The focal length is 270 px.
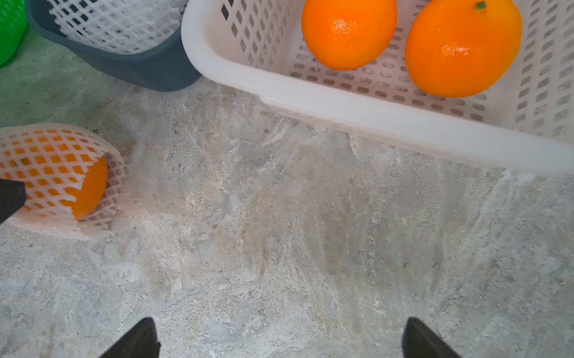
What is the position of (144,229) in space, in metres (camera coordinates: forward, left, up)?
(0.242, 0.130, -0.043)

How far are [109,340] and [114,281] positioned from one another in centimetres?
4.3

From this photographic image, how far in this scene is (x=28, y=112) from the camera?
0.28 meters

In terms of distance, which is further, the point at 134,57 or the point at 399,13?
the point at 399,13

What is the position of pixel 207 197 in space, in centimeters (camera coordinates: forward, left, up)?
(24.4, 7.3, -1.6)

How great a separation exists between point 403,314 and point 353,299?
0.122 ft

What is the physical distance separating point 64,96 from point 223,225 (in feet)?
0.75

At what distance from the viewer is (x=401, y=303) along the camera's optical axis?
212mm

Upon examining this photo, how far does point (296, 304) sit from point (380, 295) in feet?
0.22

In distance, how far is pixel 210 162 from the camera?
25.2 centimetres

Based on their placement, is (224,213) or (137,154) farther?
(137,154)

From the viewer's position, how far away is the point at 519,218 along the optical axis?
0.22 meters

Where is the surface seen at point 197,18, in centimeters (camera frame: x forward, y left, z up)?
(15.8, 5.4, 8.9)

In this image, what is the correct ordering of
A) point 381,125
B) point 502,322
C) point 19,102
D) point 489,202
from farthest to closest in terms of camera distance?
point 19,102, point 489,202, point 502,322, point 381,125

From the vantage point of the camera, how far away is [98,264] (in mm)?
238

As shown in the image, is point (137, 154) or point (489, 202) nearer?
point (489, 202)

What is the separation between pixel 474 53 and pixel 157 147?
0.889ft

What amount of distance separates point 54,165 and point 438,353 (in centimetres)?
26.6

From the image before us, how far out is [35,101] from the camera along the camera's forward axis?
0.29 metres

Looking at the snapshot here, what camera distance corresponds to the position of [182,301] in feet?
0.74

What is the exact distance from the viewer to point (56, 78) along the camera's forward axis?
29.1 cm

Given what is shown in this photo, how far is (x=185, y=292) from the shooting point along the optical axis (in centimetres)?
22.6

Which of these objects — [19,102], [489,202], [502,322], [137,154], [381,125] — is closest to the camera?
[381,125]
